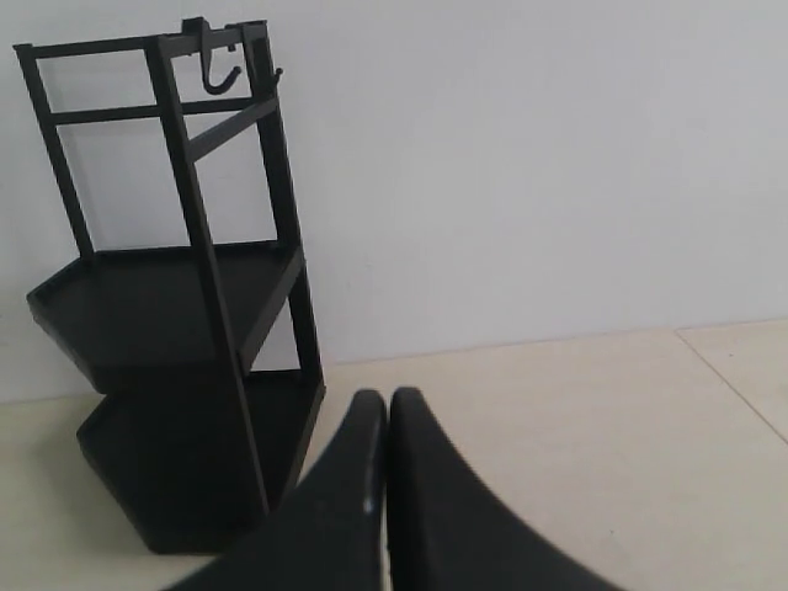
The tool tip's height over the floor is 12.4in.
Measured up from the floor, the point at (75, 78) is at 13.8in.
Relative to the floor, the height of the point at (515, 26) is 14.0in.
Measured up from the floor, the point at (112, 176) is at 10.0in.
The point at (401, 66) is 13.1in above the floor.
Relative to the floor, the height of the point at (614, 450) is 0.0in.
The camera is 15.4in above the floor.
